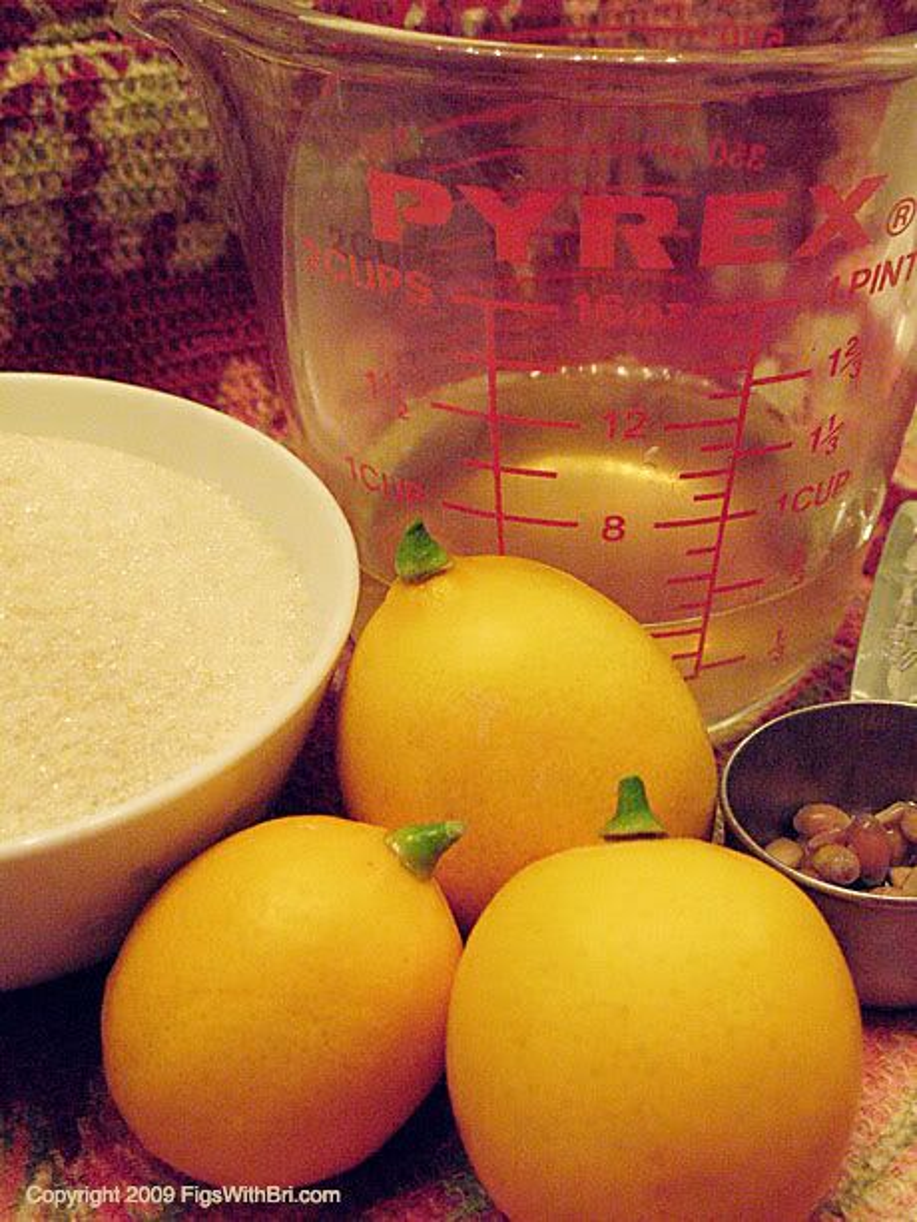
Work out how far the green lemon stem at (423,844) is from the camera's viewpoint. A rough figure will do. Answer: 334 millimeters.
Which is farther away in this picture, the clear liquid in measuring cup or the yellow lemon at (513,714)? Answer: The clear liquid in measuring cup.
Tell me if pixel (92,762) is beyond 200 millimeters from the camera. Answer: Yep.
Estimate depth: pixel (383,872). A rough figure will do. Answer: 333 millimeters.
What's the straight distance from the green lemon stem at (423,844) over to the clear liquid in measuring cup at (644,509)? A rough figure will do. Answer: 98 millimeters.
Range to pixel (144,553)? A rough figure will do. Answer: 388 millimeters.
